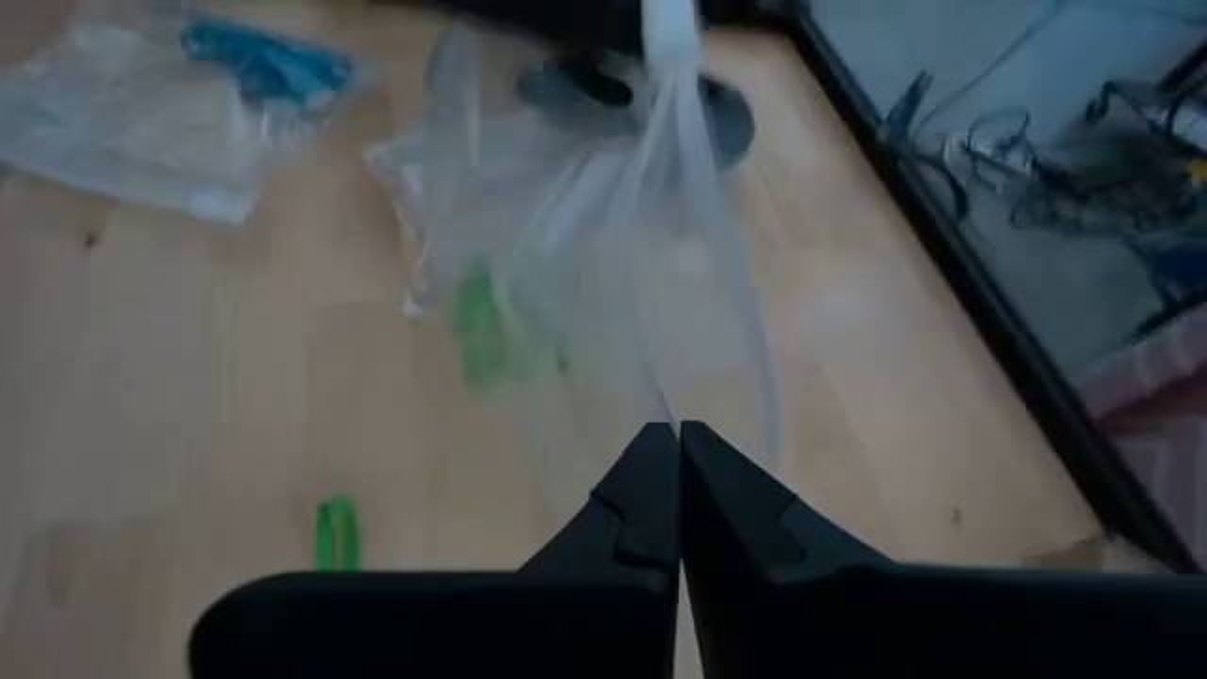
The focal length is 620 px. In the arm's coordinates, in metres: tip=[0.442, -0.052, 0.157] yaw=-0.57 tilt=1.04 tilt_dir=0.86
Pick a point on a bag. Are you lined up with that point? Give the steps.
Bag: at (153, 110)
Spot straight below the gripper: (540, 641)
Gap right in the image ~ -0.226 m
Gap up in the image ~ 0.239 m
Image right, in the arm's axes = (cos(yaw), sin(yaw)) = (cos(-0.57), sin(-0.57)) = (0.842, -0.540)
Image up, in the arm's axes = (-sin(yaw), cos(yaw)) = (0.540, 0.842)
Move = gap right * image right + gap up * image up = -0.226 * (0.842, -0.540) + 0.239 * (0.540, 0.842) = (-0.061, 0.323) m
Goal = tip + move = (0.442, -0.052) + (-0.061, 0.323) = (0.381, 0.271) m
Distance to move = sqrt((-0.061)**2 + 0.323**2) = 0.329 m
Lined up (within 0.02 m)? 0.329 >= 0.02, so no
